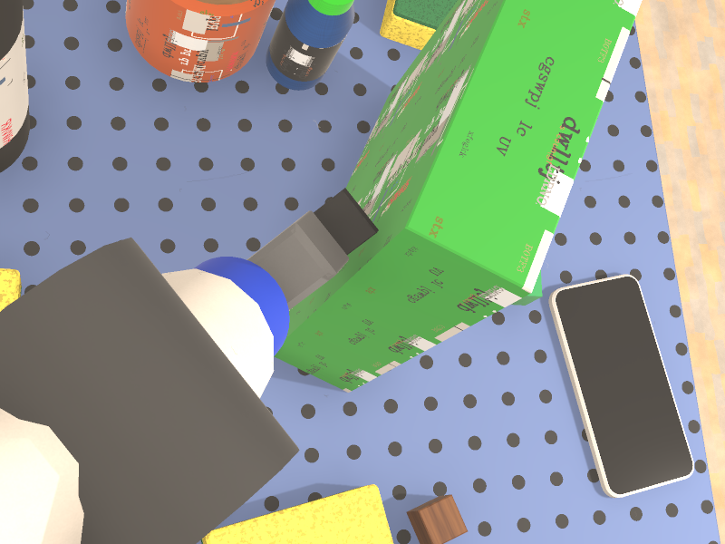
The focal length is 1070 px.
Along the viewing direction, how far away is the spot at pixel <77, 403> (cm)? 31.3 cm.
How far away from the viewer does the box at <462, 181> sit (cm)? 42.3 cm.
What depth does the camera see the phone at <621, 385> at (cm)? 72.8 cm.
From the camera's point of view, is the spot at pixel <414, 348> or the cube at <437, 520> farther away? The cube at <437, 520>.
Is it the case that the spot at pixel <721, 50> is closer to the camera than the spot at pixel <568, 310>? Answer yes or no. No.
